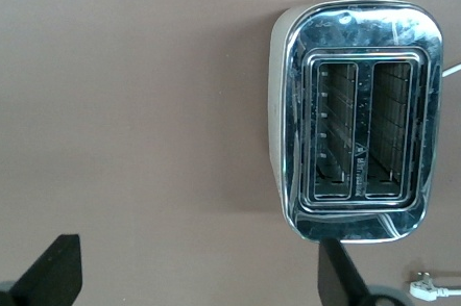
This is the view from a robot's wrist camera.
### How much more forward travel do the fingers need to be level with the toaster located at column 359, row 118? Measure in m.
0.230

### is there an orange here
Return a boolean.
false

